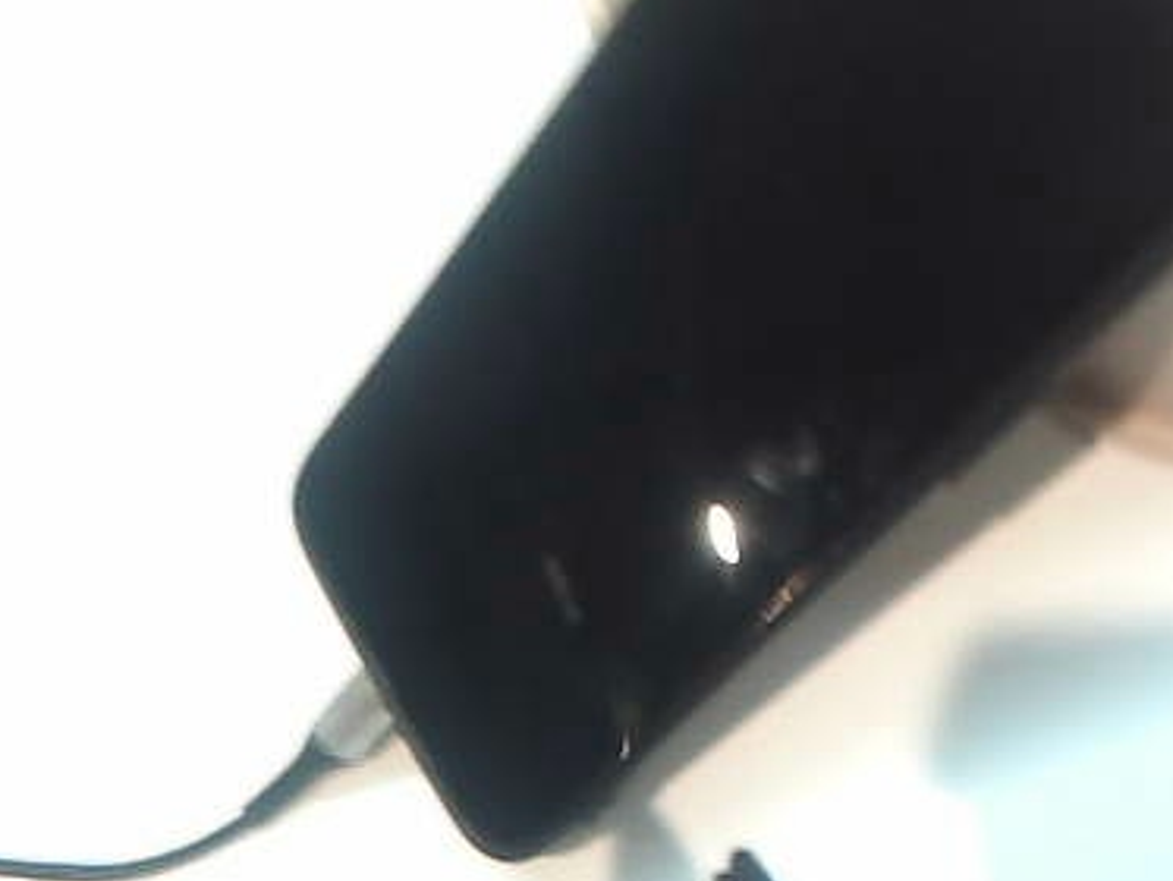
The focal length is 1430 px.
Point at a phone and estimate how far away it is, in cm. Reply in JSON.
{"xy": [932, 83], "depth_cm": 17.6}
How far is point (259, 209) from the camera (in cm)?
31.0
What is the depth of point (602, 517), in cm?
20.7
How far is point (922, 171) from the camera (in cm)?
17.7
